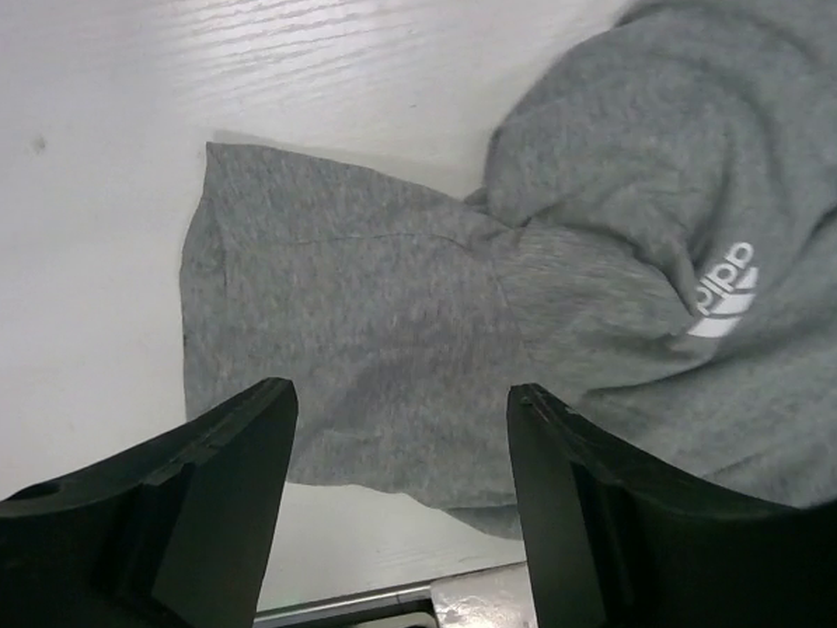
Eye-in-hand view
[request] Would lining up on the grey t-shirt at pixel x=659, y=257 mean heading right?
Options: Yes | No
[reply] Yes
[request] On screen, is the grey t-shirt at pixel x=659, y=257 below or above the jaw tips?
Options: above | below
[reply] above
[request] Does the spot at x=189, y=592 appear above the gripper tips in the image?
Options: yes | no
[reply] no
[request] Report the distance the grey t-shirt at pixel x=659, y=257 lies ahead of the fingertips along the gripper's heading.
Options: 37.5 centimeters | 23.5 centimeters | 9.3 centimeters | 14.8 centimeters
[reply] 9.3 centimeters
